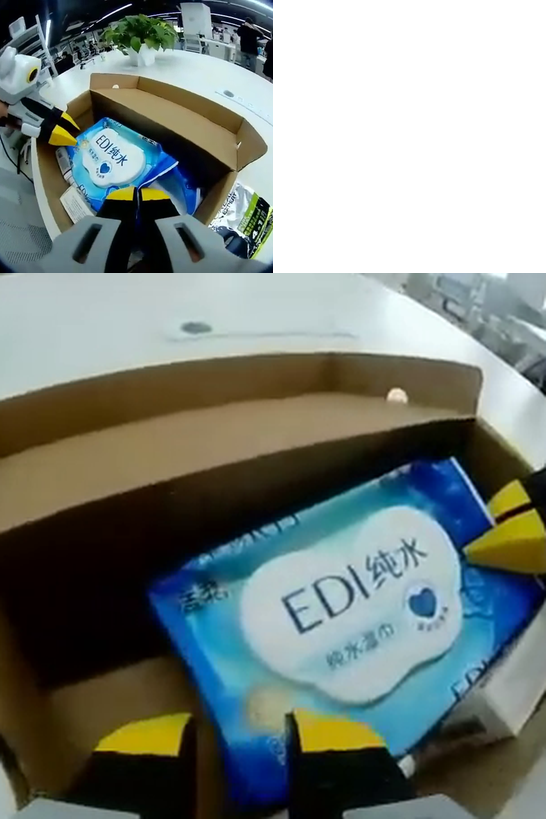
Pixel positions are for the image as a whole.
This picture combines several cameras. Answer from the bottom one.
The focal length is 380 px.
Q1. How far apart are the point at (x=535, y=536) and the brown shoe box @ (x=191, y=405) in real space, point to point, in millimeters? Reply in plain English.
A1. The point at (x=535, y=536) and the brown shoe box @ (x=191, y=405) sit about 243 mm from each other.

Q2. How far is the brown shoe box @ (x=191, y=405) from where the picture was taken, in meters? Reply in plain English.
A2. In camera coordinates, the brown shoe box @ (x=191, y=405) has a depth of 0.268 m.

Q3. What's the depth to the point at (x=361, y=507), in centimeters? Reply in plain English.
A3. From the viewpoint of this photo, the point at (x=361, y=507) is 17.8 cm away.

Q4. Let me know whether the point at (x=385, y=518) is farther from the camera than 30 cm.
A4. No.

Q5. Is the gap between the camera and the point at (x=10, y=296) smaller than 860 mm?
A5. Yes.

